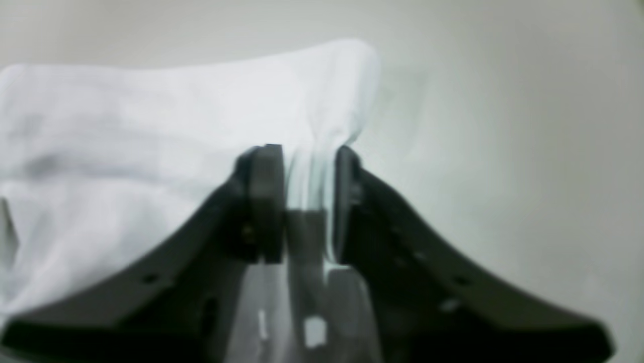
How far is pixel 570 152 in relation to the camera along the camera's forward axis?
0.148m

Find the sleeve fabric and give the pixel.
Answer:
(151,125)

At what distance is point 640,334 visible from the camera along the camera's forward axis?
132 mm
